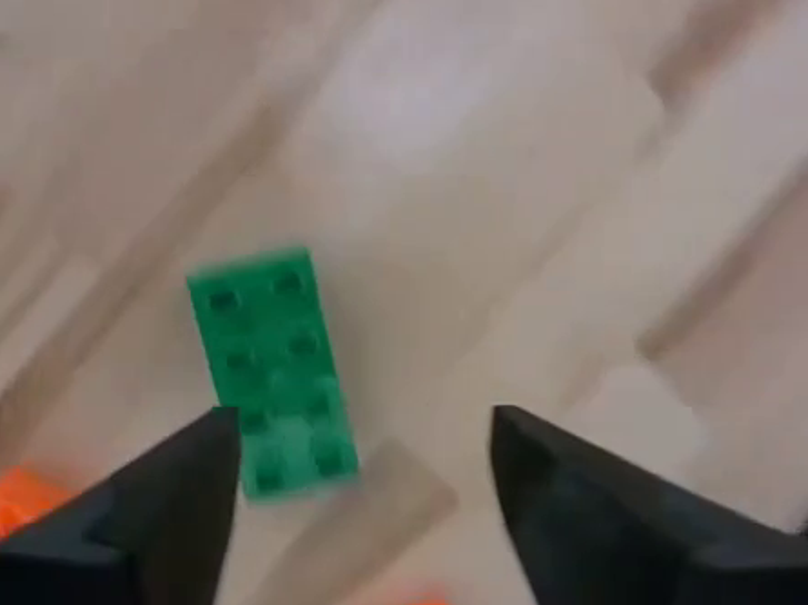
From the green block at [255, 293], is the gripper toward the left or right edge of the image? Right
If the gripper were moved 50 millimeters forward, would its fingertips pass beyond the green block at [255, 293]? Yes
